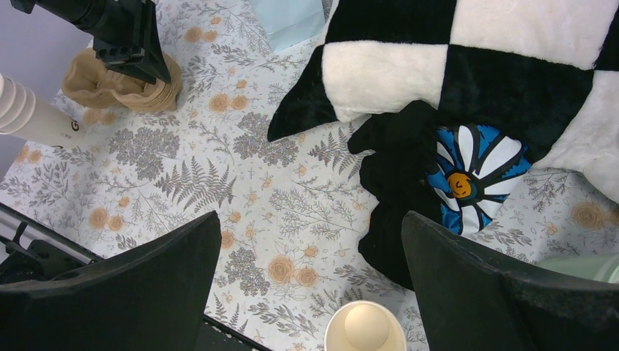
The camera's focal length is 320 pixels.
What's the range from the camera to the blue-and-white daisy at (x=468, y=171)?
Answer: Roughly 401 millimetres from the viewpoint.
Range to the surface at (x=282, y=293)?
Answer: It's roughly 477 millimetres from the lens.
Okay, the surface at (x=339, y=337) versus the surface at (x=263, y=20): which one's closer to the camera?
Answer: The surface at (x=339, y=337) is the nearer one.
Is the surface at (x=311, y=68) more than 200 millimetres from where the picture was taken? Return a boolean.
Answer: True
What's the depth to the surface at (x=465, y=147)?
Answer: Estimated at 389 millimetres.
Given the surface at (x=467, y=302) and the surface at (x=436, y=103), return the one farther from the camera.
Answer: It would be the surface at (x=436, y=103).
